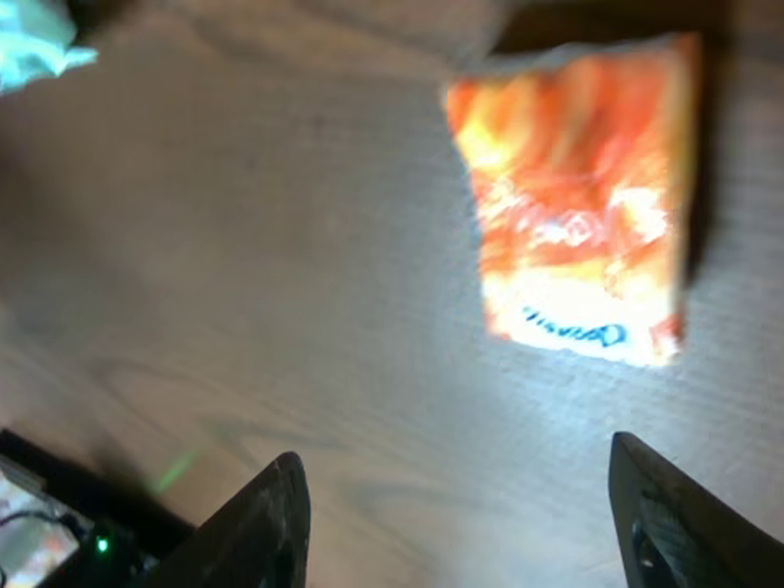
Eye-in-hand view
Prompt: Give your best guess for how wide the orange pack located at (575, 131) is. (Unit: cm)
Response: 4.5

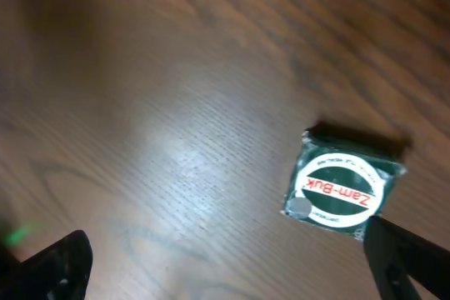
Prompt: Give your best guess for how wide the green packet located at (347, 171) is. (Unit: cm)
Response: 6.1

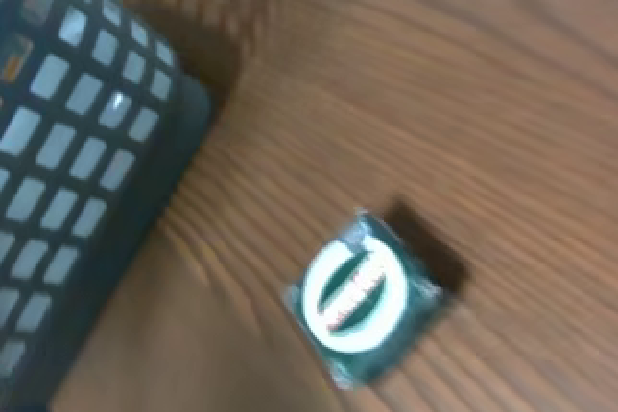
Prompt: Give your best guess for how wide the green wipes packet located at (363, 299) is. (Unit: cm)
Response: 6.4

